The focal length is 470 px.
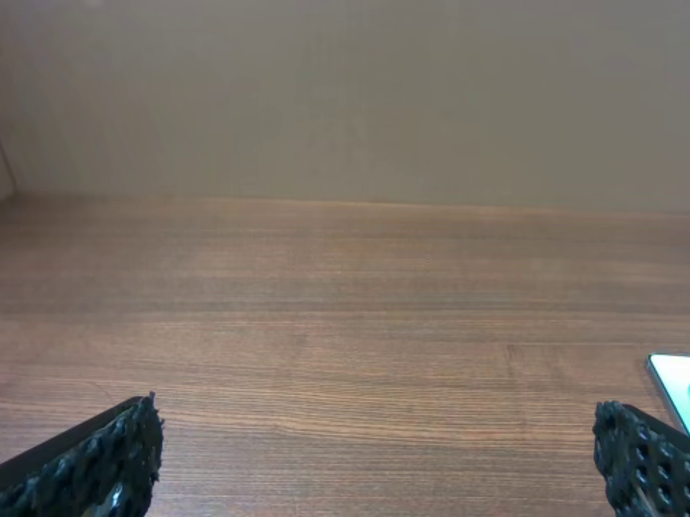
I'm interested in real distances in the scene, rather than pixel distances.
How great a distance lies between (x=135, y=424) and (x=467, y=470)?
0.237m

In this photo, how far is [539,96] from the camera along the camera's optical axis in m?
0.539

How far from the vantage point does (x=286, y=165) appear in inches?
24.77

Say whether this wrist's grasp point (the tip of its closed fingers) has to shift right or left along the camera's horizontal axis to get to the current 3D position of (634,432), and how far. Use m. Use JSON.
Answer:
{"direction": "right", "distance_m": 0.046}

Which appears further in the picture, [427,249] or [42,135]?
[42,135]

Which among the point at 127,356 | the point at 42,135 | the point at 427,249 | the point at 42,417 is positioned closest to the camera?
the point at 42,417

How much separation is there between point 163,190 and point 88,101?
139 mm

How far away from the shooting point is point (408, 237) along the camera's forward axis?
1.781 feet

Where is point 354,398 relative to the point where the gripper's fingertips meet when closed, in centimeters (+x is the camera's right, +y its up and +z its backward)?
(-0.1, -6.5, -23.6)

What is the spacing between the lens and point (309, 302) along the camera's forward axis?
17.21 inches

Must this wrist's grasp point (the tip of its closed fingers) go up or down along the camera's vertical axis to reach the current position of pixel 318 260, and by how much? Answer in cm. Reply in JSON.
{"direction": "up", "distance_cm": 3.2}

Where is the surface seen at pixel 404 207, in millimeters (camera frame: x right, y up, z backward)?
(81, 68, -618)

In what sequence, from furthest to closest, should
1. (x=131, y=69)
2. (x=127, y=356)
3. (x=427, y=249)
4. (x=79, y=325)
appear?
(x=131, y=69) → (x=427, y=249) → (x=79, y=325) → (x=127, y=356)

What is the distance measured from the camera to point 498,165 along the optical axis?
588 mm

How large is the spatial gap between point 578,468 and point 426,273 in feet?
0.783

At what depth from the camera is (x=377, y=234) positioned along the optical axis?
0.553 meters

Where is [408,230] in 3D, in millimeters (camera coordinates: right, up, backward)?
(78, 34, -558)

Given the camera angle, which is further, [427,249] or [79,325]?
[427,249]

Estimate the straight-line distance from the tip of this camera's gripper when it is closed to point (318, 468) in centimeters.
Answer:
21.1

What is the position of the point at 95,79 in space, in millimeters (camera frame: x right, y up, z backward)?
(-309, 223, -608)

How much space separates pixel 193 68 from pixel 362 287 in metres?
0.352

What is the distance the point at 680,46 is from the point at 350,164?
41.0cm

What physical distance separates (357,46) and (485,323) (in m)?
0.353

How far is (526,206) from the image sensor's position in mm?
610

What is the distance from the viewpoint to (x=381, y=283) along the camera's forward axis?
45.9 centimetres

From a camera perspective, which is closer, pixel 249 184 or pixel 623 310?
pixel 623 310

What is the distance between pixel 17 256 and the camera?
0.540 meters
